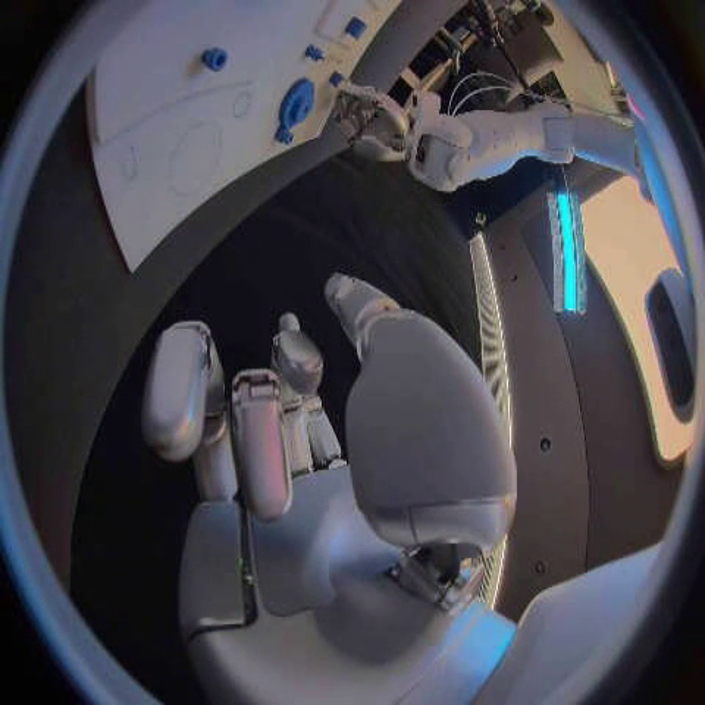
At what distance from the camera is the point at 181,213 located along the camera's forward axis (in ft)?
0.478

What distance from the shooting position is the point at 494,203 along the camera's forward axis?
6.008ft

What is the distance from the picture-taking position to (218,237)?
256 mm

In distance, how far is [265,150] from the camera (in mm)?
207

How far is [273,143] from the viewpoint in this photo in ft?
0.696

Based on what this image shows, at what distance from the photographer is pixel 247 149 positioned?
17.5 centimetres

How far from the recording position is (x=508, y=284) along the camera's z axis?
59.73 inches
